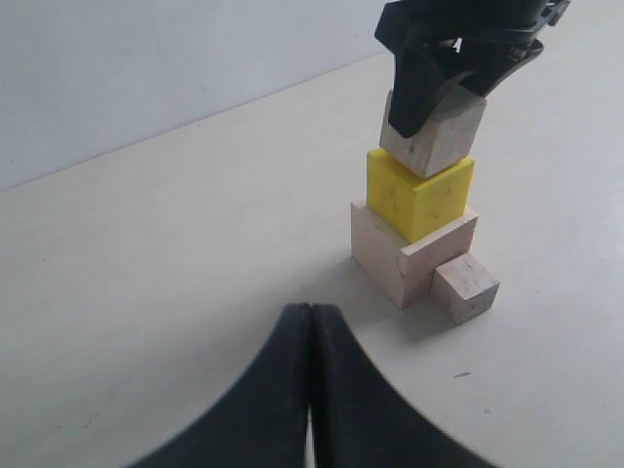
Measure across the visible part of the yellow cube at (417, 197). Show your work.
Real size: about 7.9 cm
Edges: (368, 193), (465, 202)
Size in pixels = sqrt((465 - 368)^2 + (202 - 193)^2) = 97 px
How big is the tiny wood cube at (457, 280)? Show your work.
Real size: about 5.6 cm
Edges: (442, 264), (485, 311)
Size in pixels = sqrt((485 - 442)^2 + (311 - 264)^2) = 64 px
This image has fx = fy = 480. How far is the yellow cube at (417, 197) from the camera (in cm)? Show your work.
Distance = focal length * real size / size in pixels = 480 * 7.9 / 97 = 39.1 cm
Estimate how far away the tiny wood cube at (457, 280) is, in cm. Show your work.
Distance = focal length * real size / size in pixels = 480 * 5.6 / 64 = 42.0 cm
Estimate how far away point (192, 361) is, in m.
0.425
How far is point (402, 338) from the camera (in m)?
0.426
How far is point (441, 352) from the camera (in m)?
0.415
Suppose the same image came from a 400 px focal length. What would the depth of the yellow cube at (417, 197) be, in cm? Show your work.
Distance = focal length * real size / size in pixels = 400 * 7.9 / 97 = 32.6 cm
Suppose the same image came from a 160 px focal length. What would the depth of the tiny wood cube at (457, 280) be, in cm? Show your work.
Distance = focal length * real size / size in pixels = 160 * 5.6 / 64 = 14.0 cm
